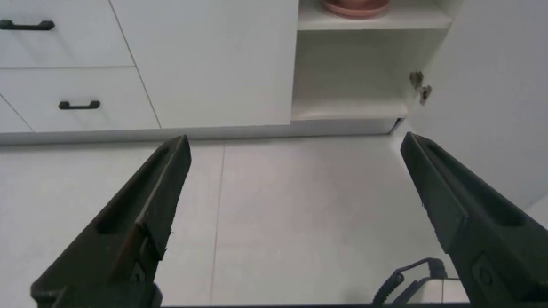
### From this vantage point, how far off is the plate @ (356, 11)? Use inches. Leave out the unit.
26.7

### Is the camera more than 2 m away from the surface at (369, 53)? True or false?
False

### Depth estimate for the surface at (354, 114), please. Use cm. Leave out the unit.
91.0

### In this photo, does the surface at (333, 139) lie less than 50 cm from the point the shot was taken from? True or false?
False

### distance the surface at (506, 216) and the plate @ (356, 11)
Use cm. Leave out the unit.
70.3

